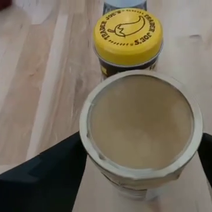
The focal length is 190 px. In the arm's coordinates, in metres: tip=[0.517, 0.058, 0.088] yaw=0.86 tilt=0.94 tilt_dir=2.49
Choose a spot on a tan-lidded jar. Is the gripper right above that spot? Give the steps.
Tan-lidded jar: at (140, 126)
Where the gripper would land: (144, 146)
Error right in the picture ≈ -0.002 m
Error up in the picture ≈ 0.011 m
Picture right, in the arm's axes = (cos(yaw), sin(yaw)) = (cos(0.86), sin(0.86)) = (0.652, 0.758)
Picture up, in the arm's axes = (-sin(yaw), cos(yaw)) = (-0.758, 0.652)
Move = error right × picture right + error up × picture up = -0.002 × (0.652, 0.758) + 0.011 × (-0.758, 0.652) = (-0.010, 0.006) m
Target = tip + move = (0.517, 0.058) + (-0.010, 0.006) = (0.507, 0.064) m
Distance to move = √((-0.010)² + 0.006²) = 0.012 m
Lined up (within 0.02 m)? 0.012 < 0.02, so yes
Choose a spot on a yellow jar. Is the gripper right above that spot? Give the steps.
Yellow jar: at (126, 36)
Where the gripper would land: (144, 146)
Error right in the picture ≈ -0.007 m
Error up in the picture ≈ 0.062 m
Picture right, in the arm's axes = (cos(yaw), sin(yaw)) = (cos(0.86), sin(0.86)) = (0.652, 0.758)
Picture up, in the arm's axes = (-sin(yaw), cos(yaw)) = (-0.758, 0.652)
Move = error right × picture right + error up × picture up = -0.007 × (0.652, 0.758) + 0.062 × (-0.758, 0.652) = (-0.052, 0.035) m
Target = tip + move = (0.517, 0.058) + (-0.052, 0.035) = (0.465, 0.093) m
Distance to move = √((-0.052)² + 0.035²) = 0.063 m
Lined up (within 0.02 m)? 0.063 ≥ 0.02, so no
